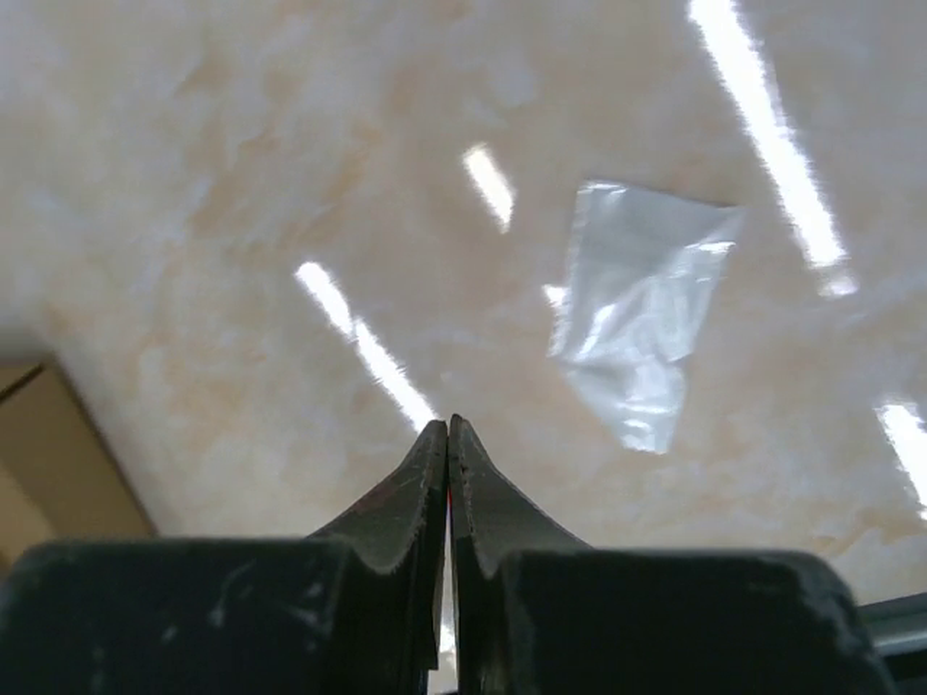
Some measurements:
Prompt: What left-right shift would put the TCP in line with the box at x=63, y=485 (inches)? Roughly is fine.
Response: 7 inches to the left

Prompt: Estimate depth: the box. (in inches) Roughly is fine.
Response: Approximately 10 inches

